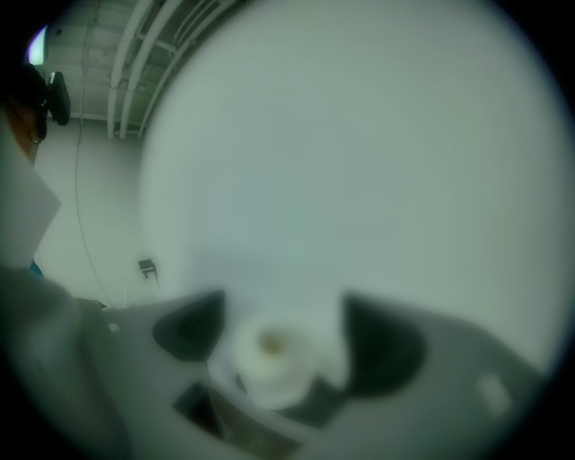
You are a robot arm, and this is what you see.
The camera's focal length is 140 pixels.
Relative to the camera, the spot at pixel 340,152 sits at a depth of 0.14 m.
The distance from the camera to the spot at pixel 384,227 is 0.12 m.
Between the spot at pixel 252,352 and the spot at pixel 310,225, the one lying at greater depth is the spot at pixel 252,352.
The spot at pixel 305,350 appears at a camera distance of 0.18 m.
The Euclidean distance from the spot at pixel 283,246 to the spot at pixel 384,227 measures 0.12 m.
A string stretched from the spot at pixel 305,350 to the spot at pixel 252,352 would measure 0.15 m.
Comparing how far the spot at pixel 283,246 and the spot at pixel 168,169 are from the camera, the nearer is the spot at pixel 283,246.
